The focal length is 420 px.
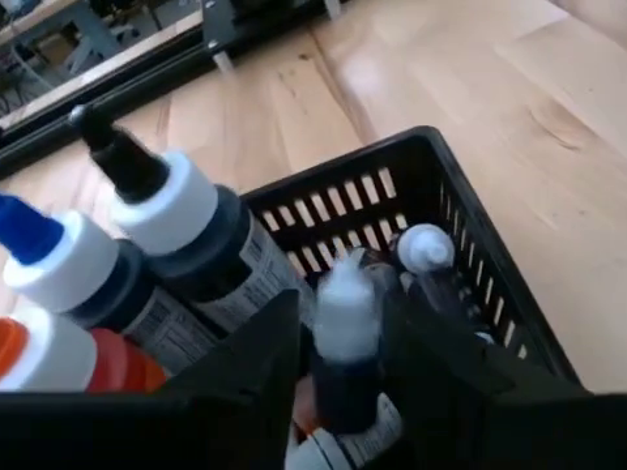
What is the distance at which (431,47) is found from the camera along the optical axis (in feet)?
0.920

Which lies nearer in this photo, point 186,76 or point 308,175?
point 308,175

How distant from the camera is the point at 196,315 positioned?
14.0cm

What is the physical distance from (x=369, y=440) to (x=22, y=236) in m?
0.113

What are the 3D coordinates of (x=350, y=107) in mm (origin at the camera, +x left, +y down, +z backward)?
(-24, -82, -273)

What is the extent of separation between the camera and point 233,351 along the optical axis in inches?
2.80

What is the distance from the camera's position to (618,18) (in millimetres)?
231

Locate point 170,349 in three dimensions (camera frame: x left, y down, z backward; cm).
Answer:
(4.4, 3.5, -12.9)

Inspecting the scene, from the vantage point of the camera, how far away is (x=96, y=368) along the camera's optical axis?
0.102m

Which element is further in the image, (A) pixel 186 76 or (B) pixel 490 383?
(A) pixel 186 76

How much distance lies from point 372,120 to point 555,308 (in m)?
0.150

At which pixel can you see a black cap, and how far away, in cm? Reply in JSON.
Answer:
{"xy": [119, 149], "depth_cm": 10.4}

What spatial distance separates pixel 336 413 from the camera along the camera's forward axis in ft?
0.407

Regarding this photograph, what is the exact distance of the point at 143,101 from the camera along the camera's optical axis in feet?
1.299

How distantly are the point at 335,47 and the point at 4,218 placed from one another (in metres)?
0.283

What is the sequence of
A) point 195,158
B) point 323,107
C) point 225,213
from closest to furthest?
point 225,213, point 323,107, point 195,158

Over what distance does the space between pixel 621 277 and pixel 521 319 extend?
7.4cm

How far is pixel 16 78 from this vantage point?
2925mm
